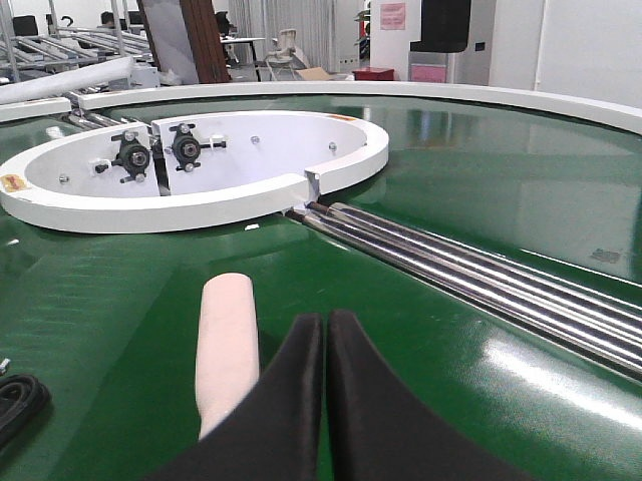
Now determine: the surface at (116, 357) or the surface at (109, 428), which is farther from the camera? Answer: surface at (116, 357)
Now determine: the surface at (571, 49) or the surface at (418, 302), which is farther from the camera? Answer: surface at (571, 49)
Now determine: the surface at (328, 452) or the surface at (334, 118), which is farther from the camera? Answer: surface at (334, 118)
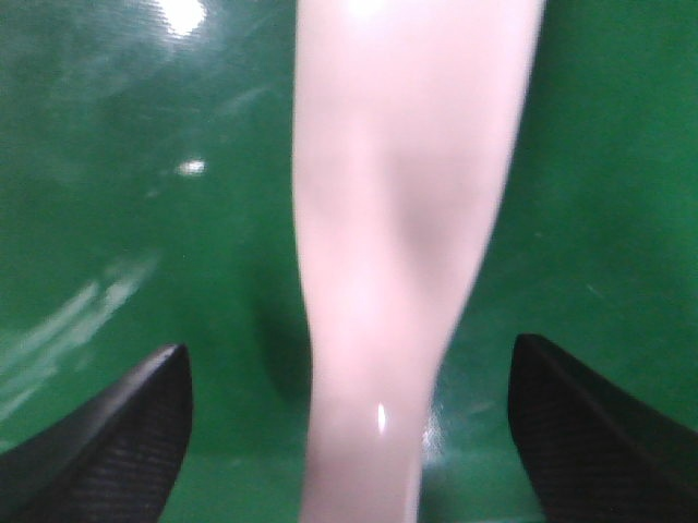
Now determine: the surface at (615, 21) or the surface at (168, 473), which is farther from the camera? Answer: surface at (615, 21)
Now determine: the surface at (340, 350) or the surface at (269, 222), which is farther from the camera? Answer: surface at (269, 222)
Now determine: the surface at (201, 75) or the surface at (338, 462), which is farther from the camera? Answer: surface at (201, 75)
